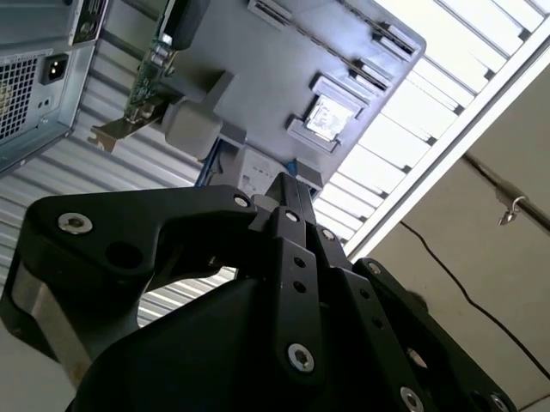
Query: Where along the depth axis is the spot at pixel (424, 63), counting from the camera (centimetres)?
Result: Close to 32.3 cm.
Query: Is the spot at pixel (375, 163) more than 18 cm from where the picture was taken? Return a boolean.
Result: True
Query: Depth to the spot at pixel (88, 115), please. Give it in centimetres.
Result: Close to 35.2 cm.
